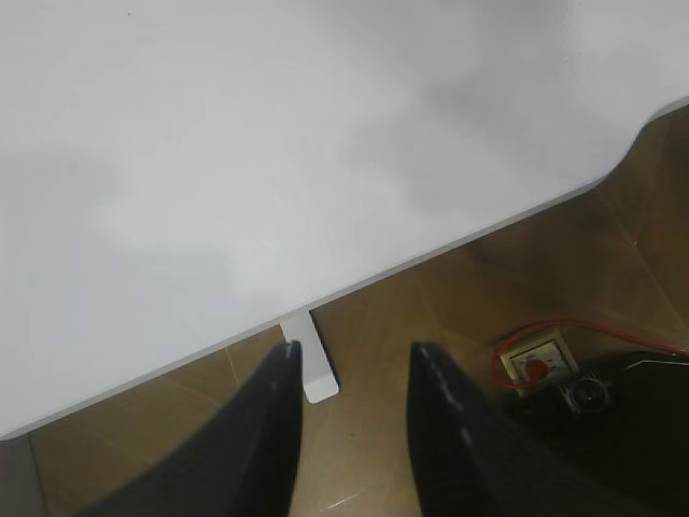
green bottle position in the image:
no green bottle in this image
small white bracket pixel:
(x=312, y=372)
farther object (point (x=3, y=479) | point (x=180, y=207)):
point (x=3, y=479)
